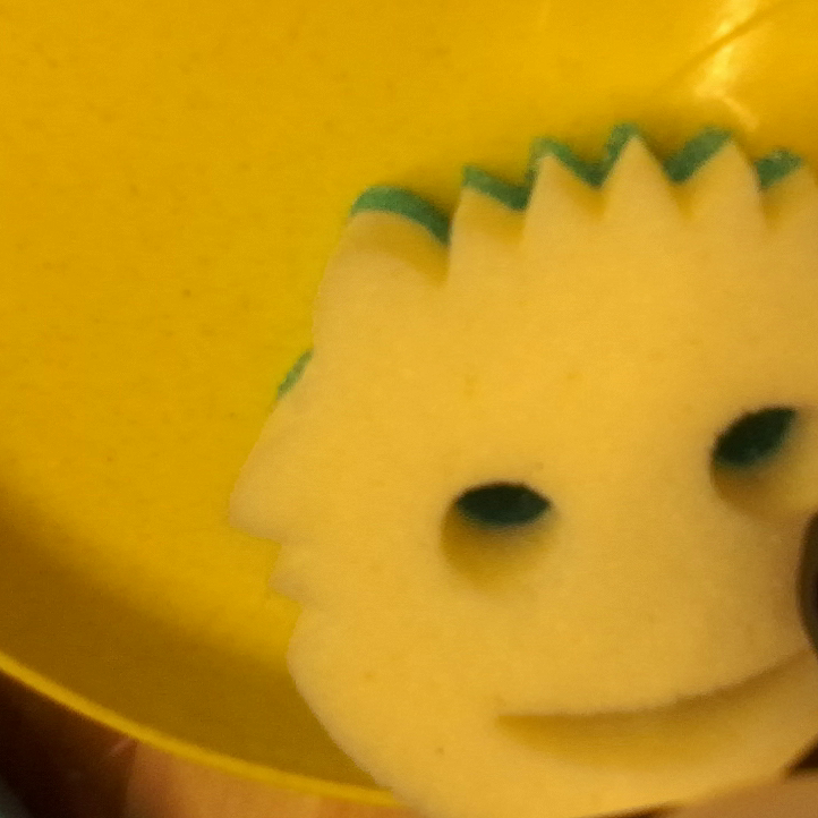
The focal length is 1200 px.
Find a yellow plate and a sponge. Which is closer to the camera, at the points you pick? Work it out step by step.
Yellow plate: at (45, 263), depth ≈ 17.2 cm
Sponge: at (588, 399), depth ≈ 14.9 cm
Depths: 14.9 < 17.2
Closer: sponge
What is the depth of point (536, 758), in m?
0.17
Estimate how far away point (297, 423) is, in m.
0.15
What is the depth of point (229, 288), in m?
0.18
